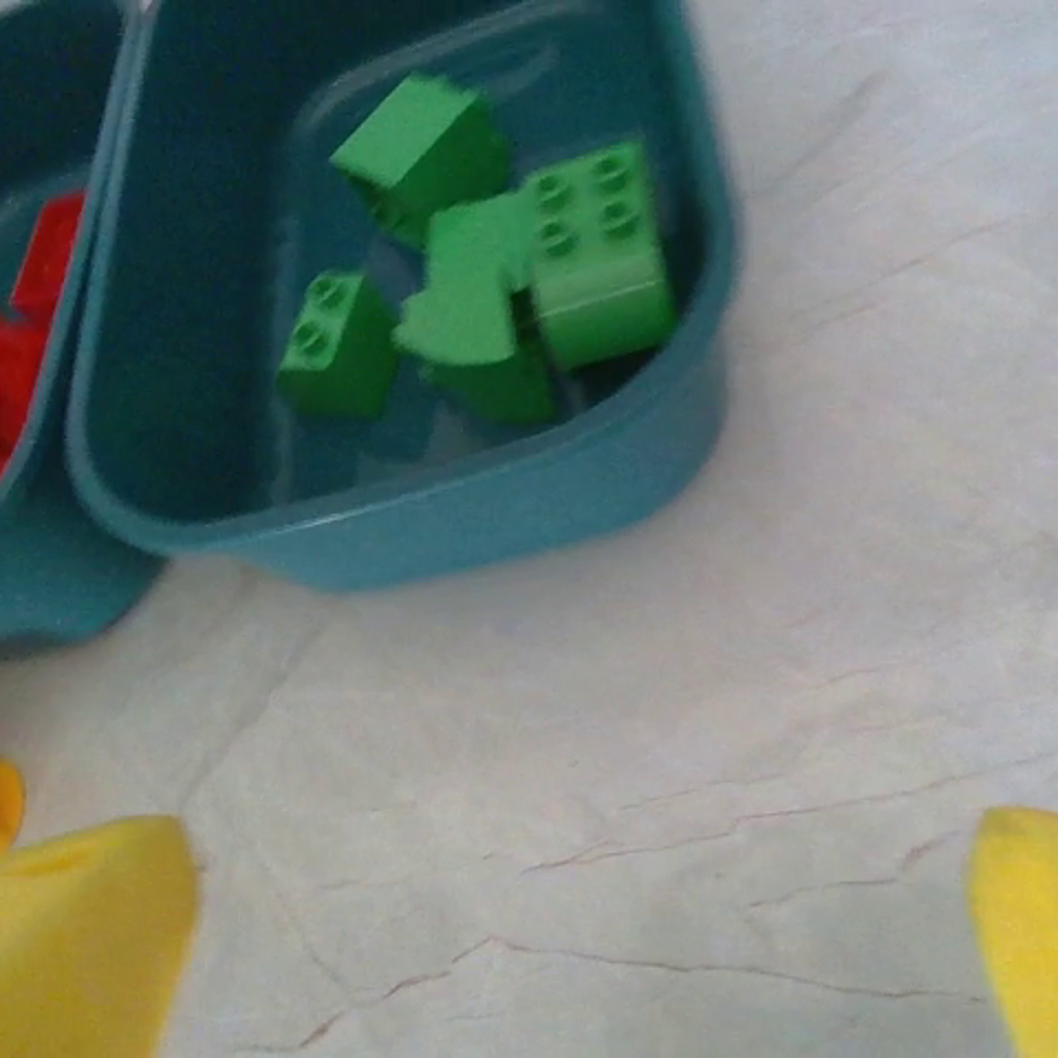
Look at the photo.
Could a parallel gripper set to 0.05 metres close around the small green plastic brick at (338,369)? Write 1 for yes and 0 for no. 1
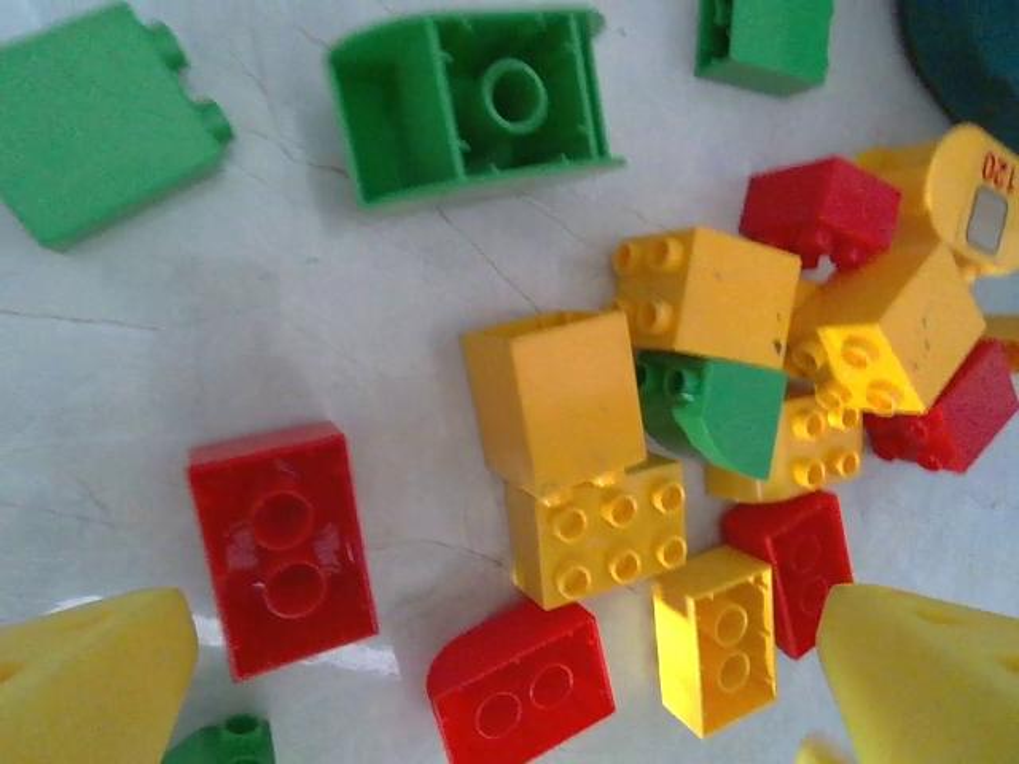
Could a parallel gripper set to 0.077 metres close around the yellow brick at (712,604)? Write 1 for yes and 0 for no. 1
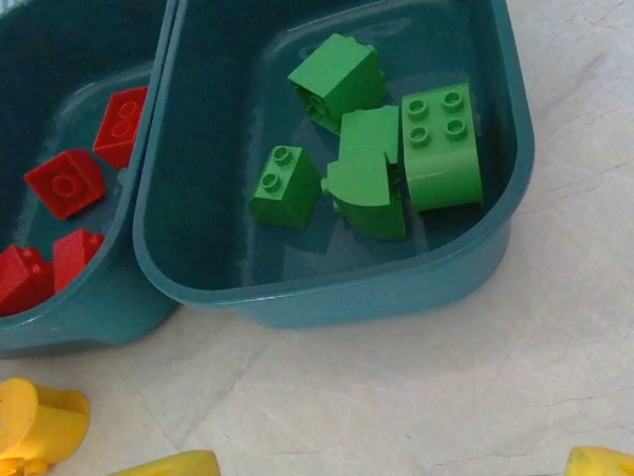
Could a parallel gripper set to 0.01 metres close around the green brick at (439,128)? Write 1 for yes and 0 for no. 0
